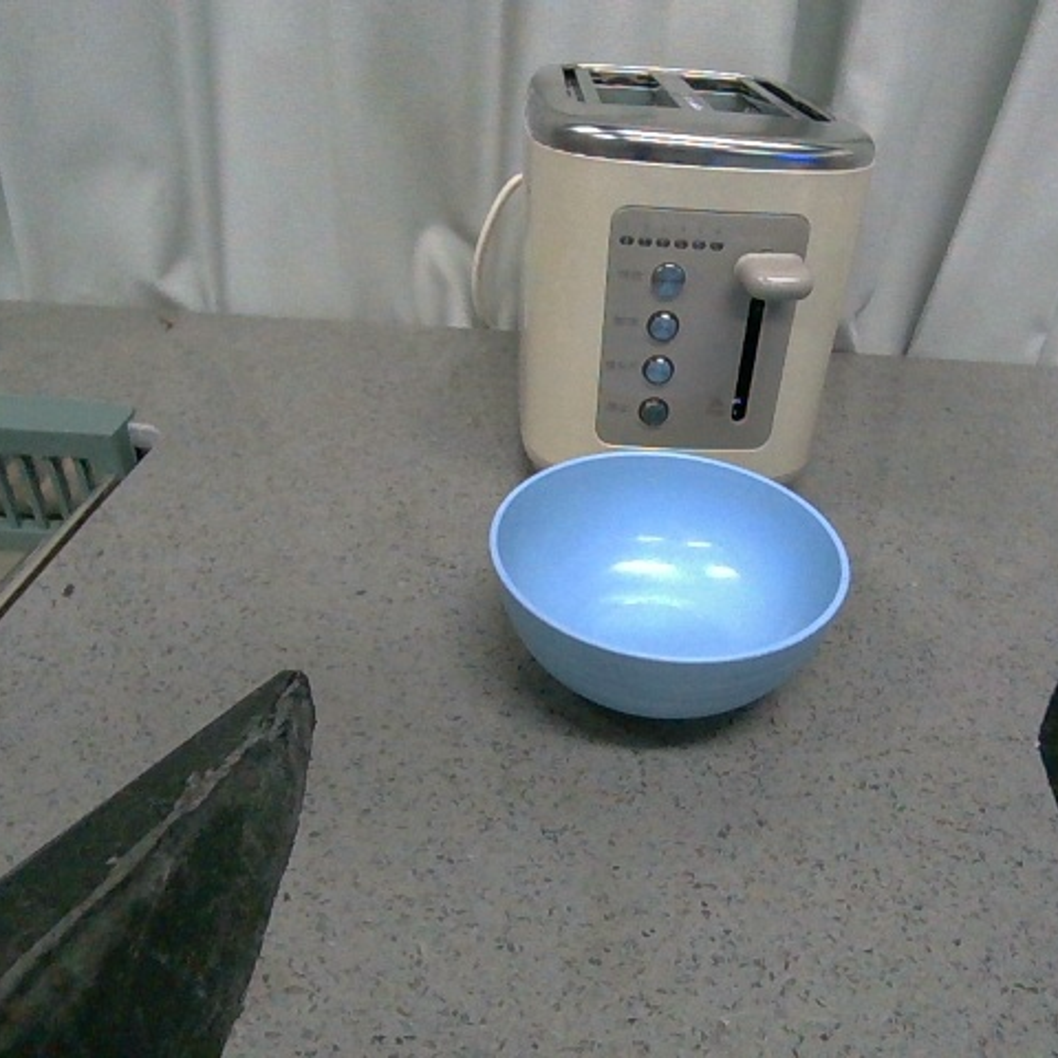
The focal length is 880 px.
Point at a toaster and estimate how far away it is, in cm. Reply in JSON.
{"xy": [693, 197], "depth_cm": 37.6}
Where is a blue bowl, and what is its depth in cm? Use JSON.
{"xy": [673, 583], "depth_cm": 40.4}
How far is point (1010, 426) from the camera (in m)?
0.600
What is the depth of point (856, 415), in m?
0.599
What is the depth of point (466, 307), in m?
0.686
